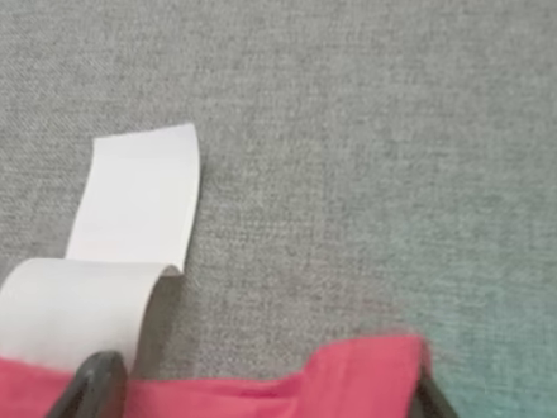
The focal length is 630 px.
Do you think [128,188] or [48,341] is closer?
[48,341]

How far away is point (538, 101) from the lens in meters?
0.132

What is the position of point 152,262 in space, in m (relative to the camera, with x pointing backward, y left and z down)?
(-0.119, 0.024, 0.010)

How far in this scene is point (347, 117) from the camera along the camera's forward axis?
5.40 inches

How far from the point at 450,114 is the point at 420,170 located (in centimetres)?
1.5

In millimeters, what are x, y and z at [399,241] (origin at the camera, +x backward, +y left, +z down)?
(-117, -22, 6)

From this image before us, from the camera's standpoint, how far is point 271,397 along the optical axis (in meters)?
0.102

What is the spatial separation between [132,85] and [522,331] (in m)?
0.102

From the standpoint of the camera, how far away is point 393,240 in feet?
0.386

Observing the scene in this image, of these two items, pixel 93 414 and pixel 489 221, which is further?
pixel 489 221

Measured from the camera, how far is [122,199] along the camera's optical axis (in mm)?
131

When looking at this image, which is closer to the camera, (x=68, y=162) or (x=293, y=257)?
(x=293, y=257)

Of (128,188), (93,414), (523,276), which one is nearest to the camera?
(93,414)

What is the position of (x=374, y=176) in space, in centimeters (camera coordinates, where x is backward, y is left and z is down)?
(-12.7, -1.9, -0.6)

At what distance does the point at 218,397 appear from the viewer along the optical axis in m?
0.102

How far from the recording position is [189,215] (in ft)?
0.412

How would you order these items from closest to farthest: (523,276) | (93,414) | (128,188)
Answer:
(93,414)
(523,276)
(128,188)

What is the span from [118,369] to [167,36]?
0.093m

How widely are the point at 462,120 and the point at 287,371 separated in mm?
63

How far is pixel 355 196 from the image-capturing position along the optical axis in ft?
0.409

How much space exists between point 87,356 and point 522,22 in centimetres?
11.6

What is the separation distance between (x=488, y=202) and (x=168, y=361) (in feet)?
0.216

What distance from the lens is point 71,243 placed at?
12.7cm
